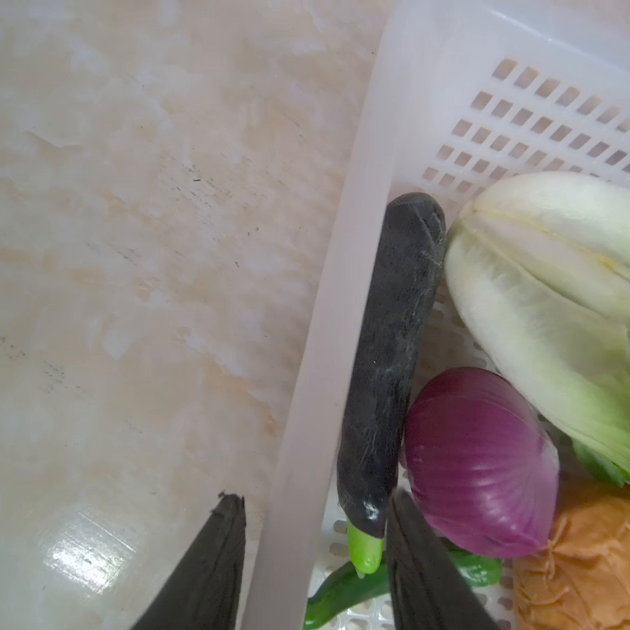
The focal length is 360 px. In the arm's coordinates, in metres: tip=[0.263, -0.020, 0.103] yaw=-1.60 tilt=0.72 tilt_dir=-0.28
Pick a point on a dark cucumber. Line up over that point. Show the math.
Dark cucumber: at (391, 347)
Where the gripper would land: (309, 518)
Error right in the picture ≈ 0.048 m
Error up in the picture ≈ 0.048 m
Picture right, in the arm's axes = (cos(yaw), sin(yaw)) = (cos(-1.60), sin(-1.60)) = (-0.029, -1.000)
Picture up, in the arm's axes = (-sin(yaw), cos(yaw)) = (1.000, -0.029)
Move = error right × picture right + error up × picture up = 0.048 × (-0.029, -1.000) + 0.048 × (1.000, -0.029) = (0.047, -0.049) m
Target = tip + move = (0.263, -0.020) + (0.047, -0.049) = (0.310, -0.069) m
Length of the move = √(0.047² + (-0.049)²) = 0.068 m
Lined up before the move (within 0.02 m)? 0.068 ≥ 0.02, so no
